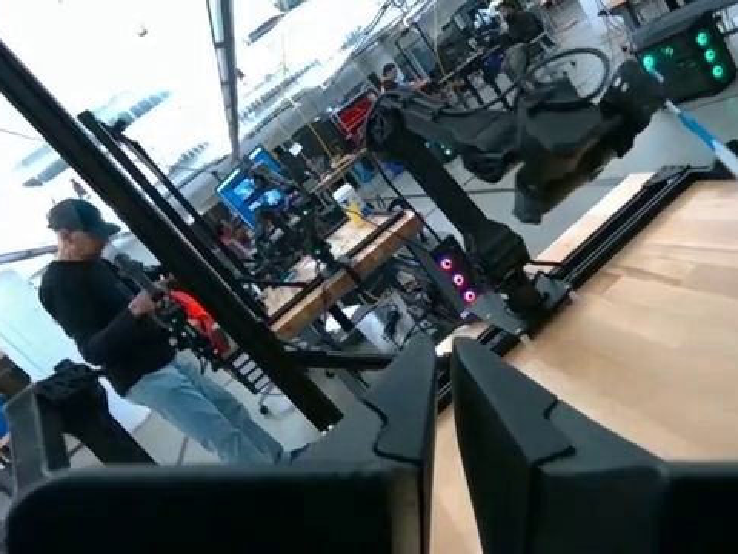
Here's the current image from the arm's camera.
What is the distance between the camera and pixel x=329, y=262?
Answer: Close to 7.0 feet.
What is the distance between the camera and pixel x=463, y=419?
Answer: Close to 0.3 feet.
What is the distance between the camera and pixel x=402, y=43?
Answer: Close to 18.0 feet.
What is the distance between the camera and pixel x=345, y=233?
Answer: Close to 8.5 feet.
